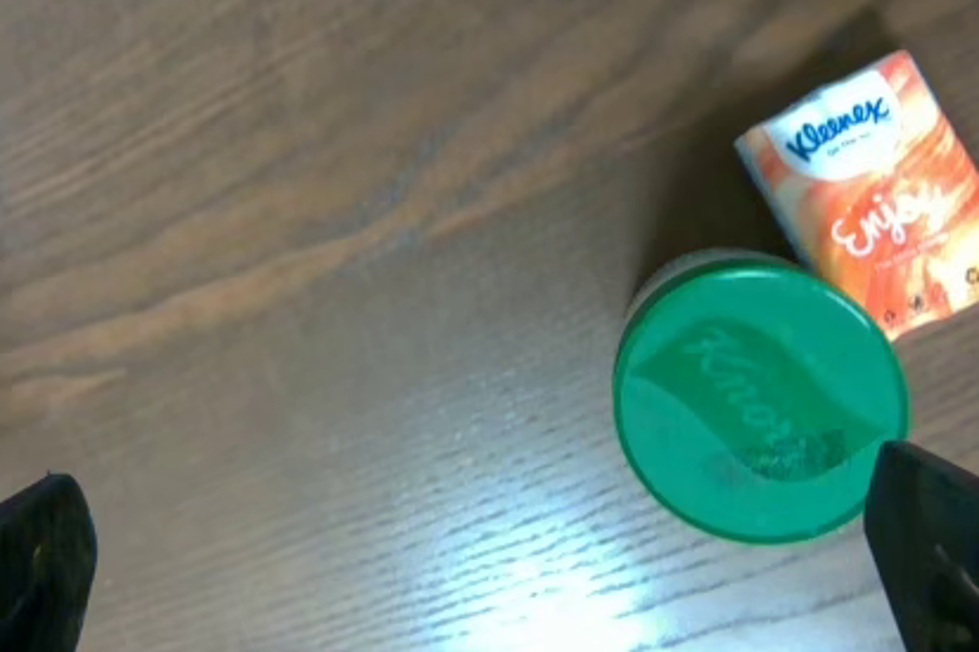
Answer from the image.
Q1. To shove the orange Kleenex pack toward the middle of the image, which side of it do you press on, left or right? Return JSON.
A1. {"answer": "right"}

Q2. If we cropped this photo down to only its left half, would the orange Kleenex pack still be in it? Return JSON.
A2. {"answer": "no"}

